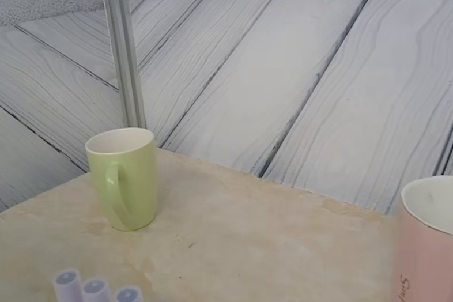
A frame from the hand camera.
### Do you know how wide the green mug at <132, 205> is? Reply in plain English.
Approximately 71 millimetres.

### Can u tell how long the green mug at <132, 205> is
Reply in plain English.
Probably 115 millimetres.

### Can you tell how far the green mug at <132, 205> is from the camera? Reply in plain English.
The camera is 440 millimetres from the green mug at <132, 205>.

